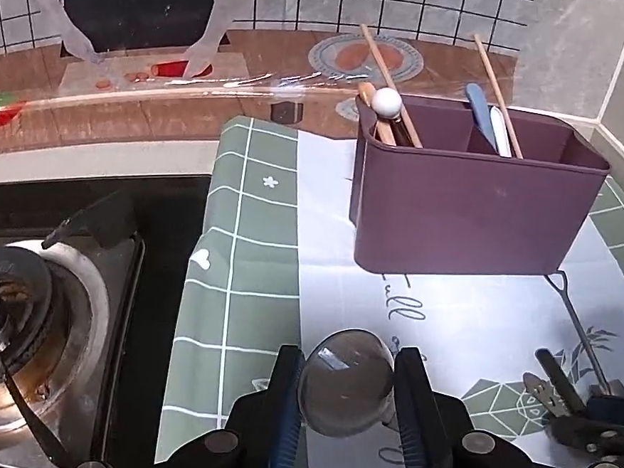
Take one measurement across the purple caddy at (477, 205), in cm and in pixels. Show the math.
Real size ≈ 13.6 cm
Edge pixels: (471, 275), (486, 104)
Size in pixels = √((486 − 471)² + (275 − 104)²) = 172 px
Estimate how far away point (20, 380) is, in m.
0.20
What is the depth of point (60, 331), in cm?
23.4
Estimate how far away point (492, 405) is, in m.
0.26
